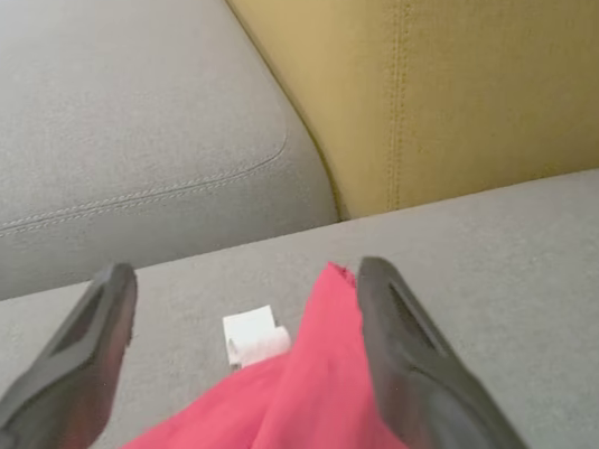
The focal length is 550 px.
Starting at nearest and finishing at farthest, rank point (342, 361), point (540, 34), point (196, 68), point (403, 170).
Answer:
point (342, 361) → point (540, 34) → point (403, 170) → point (196, 68)

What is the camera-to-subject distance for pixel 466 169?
44.8 cm

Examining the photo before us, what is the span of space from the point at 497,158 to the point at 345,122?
12.4 cm

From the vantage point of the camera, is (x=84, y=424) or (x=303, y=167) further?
(x=303, y=167)

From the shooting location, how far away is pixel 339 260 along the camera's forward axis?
0.316 metres

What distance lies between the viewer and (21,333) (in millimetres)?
292

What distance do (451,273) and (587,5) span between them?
0.735 feet

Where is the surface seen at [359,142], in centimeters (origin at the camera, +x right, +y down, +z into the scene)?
(4.9, -6.8, 47.2)

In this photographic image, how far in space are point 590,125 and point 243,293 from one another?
31.9cm

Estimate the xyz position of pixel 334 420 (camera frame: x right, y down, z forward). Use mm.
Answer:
(12, 68, 193)

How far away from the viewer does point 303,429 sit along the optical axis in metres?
0.190

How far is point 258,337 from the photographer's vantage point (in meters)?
0.262

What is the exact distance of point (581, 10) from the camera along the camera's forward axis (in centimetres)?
39.0

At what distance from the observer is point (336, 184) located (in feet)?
1.740

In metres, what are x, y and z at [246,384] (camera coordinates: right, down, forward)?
(-0.022, 0.066, 0.224)

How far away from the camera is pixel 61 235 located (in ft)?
1.448

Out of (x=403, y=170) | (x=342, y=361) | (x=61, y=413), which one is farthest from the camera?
(x=403, y=170)

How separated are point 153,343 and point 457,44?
0.917ft

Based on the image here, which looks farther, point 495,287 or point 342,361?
point 495,287

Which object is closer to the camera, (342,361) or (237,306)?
(342,361)

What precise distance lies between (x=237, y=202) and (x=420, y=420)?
0.404 metres

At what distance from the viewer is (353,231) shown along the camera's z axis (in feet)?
1.159

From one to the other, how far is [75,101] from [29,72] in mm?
113
